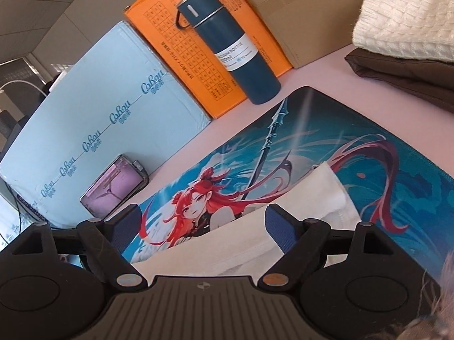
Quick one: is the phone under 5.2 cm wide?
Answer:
no
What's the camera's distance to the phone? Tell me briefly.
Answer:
Seen from the camera, the phone lies at a depth of 50.7 cm.
